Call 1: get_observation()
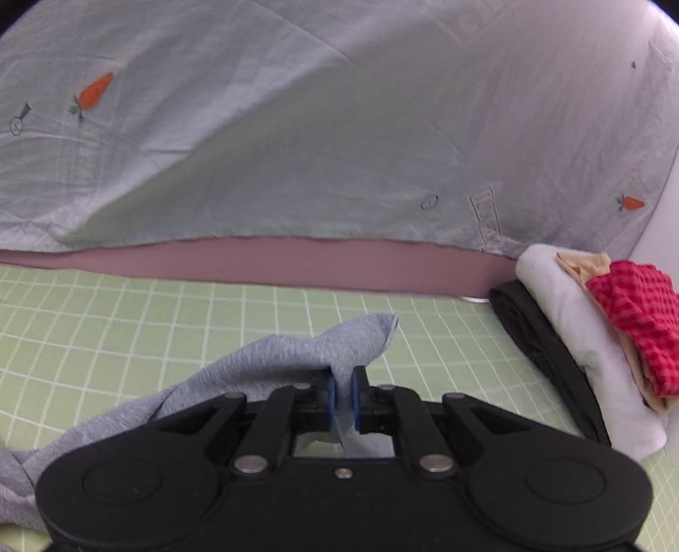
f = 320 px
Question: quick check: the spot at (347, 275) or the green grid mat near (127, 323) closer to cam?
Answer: The green grid mat near (127, 323).

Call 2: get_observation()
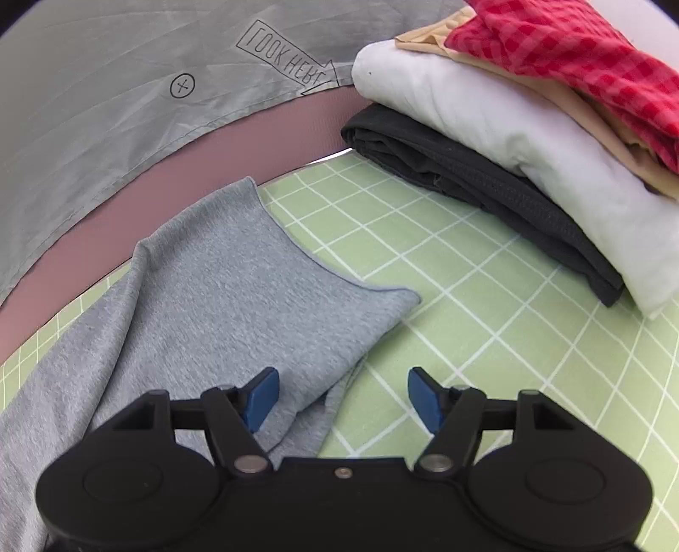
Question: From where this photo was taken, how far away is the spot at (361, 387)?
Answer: 17 centimetres.

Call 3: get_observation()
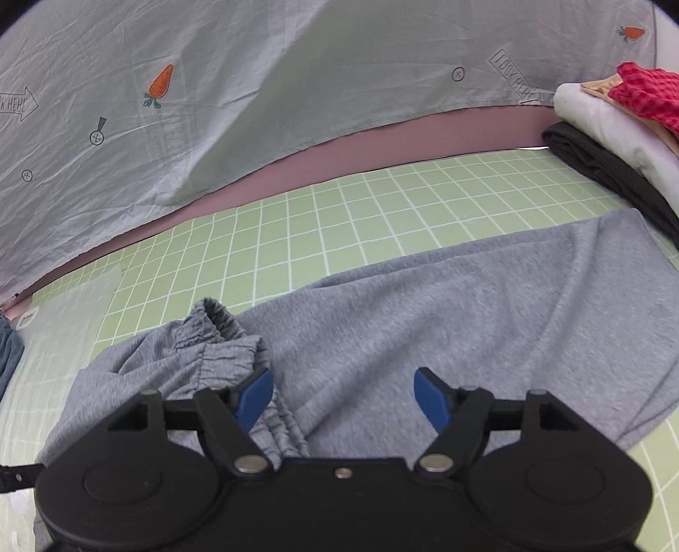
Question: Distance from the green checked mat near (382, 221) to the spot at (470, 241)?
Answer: 11 centimetres.

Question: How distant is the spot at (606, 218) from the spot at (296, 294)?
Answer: 36 centimetres.

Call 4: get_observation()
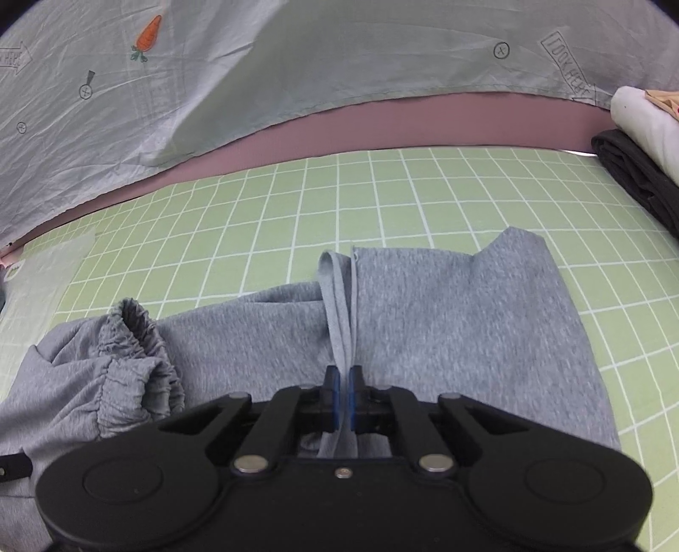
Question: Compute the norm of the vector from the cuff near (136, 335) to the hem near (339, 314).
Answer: 13 centimetres.

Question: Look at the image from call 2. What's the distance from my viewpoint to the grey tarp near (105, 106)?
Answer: 18 centimetres.

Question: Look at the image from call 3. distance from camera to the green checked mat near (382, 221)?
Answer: 35 centimetres.

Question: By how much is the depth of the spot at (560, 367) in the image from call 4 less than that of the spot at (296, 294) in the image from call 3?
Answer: 12 centimetres.

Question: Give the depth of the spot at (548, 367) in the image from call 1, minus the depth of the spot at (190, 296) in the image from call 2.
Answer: 16 centimetres.

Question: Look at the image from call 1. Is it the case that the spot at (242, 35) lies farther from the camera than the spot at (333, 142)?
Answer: No.

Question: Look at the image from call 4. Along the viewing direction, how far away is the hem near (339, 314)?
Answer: 18 centimetres.

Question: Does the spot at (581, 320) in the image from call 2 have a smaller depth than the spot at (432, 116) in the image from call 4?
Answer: Yes.

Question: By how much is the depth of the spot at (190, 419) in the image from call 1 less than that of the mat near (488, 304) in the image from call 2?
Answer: 14 centimetres.

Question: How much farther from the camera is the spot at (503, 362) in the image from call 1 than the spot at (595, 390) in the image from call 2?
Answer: 23 centimetres.

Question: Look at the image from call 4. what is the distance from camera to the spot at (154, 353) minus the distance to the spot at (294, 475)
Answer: 11 centimetres.

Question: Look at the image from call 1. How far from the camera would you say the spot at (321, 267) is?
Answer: 40 centimetres.

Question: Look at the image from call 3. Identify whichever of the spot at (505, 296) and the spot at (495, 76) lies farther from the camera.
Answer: The spot at (495, 76).

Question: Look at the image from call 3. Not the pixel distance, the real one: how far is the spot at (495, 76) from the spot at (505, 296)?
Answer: 41 centimetres.

